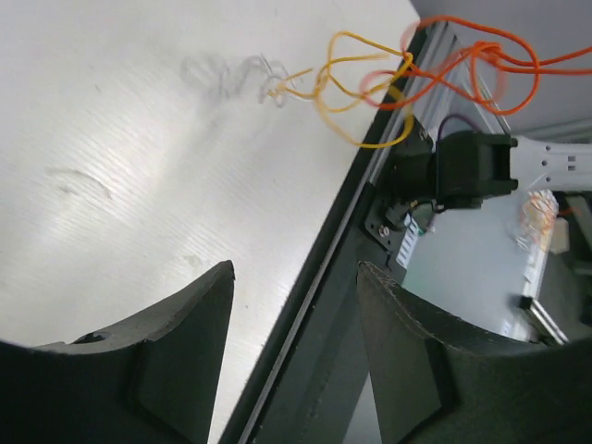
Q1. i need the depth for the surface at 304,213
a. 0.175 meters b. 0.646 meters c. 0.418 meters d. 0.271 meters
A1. c. 0.418 meters

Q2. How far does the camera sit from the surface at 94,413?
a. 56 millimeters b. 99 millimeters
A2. a. 56 millimeters

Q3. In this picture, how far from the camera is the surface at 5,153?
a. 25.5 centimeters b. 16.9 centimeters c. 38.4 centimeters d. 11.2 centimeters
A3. a. 25.5 centimeters

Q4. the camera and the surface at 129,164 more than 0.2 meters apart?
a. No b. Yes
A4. b. Yes

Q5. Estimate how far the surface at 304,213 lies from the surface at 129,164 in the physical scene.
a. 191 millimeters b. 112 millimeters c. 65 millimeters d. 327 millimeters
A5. a. 191 millimeters

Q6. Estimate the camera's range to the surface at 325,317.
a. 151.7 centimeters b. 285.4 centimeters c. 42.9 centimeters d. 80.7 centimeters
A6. c. 42.9 centimeters

